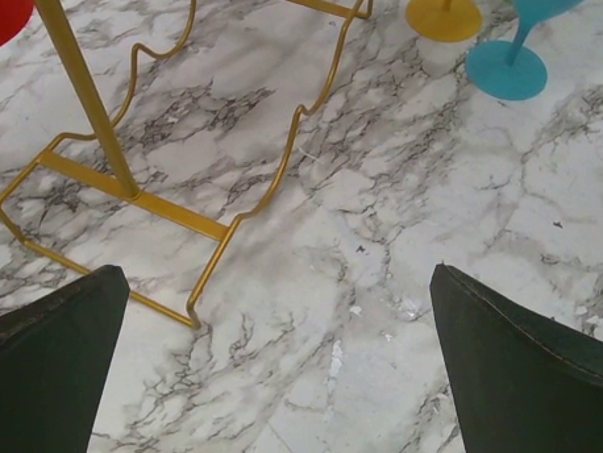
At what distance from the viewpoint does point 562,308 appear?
0.359m

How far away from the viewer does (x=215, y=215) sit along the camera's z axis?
0.392 meters

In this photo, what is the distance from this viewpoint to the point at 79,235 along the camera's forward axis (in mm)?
383

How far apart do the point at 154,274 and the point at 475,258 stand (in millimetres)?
233

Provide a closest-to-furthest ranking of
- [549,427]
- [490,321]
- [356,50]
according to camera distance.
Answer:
[549,427] → [490,321] → [356,50]

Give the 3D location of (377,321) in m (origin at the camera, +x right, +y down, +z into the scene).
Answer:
(0.051, 0.065, 0.354)

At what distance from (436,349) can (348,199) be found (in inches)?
5.06

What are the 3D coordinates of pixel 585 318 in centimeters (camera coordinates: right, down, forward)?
(19.6, 6.3, 35.6)

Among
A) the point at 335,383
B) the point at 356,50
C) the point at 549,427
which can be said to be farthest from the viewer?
the point at 356,50

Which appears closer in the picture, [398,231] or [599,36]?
[398,231]

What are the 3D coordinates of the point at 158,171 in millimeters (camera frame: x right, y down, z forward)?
(-114, -44, 412)

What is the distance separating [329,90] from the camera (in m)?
0.456

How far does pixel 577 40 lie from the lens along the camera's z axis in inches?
19.27

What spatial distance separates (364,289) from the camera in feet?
1.197

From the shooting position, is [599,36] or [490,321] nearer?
[490,321]

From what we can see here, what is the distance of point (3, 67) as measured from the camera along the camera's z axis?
465 mm

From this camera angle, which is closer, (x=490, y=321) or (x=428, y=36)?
(x=490, y=321)

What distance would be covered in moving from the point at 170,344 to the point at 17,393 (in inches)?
10.19

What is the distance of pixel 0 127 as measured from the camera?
43.2 centimetres

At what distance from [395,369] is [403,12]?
35.1cm

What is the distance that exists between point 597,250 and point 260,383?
10.40 inches

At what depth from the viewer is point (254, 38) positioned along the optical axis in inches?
19.12

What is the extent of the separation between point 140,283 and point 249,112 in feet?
0.566
